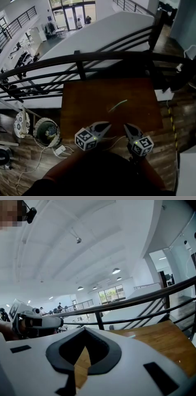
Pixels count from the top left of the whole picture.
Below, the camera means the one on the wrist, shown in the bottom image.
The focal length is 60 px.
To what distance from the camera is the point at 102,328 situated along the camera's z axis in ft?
2.76

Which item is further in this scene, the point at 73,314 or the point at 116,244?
the point at 116,244

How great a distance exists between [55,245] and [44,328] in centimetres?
326.4

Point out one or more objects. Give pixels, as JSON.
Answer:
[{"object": "straw", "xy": [131, 336]}]

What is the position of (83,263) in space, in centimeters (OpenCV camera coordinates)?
(-98.6, -245.6, 398.6)

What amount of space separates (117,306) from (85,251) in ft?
11.85

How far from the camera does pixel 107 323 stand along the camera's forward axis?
0.81m

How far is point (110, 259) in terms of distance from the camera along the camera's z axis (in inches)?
171.71

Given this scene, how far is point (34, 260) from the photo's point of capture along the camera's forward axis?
1.74 m

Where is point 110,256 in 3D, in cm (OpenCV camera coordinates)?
(103.5, -296.9, 404.5)

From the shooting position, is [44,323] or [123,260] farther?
[123,260]

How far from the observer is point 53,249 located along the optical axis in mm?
1852

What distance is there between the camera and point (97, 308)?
0.81m

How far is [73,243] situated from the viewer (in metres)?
2.10

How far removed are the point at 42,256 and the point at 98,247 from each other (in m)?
2.98

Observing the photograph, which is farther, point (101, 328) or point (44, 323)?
point (101, 328)

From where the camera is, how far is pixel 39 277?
124.44 inches

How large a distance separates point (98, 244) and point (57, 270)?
124.20 inches
